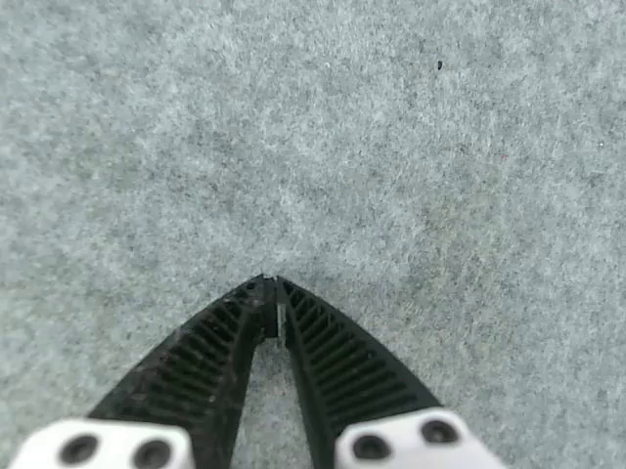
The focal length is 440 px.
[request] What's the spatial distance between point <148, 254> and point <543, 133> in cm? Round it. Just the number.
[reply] 13
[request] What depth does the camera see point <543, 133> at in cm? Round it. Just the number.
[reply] 15
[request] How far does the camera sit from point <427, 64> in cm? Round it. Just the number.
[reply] 14
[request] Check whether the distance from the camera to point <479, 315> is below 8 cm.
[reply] No
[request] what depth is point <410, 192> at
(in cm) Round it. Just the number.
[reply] 14
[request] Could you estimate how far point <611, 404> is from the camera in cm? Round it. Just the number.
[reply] 16
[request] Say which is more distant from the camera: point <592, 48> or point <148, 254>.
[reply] point <592, 48>
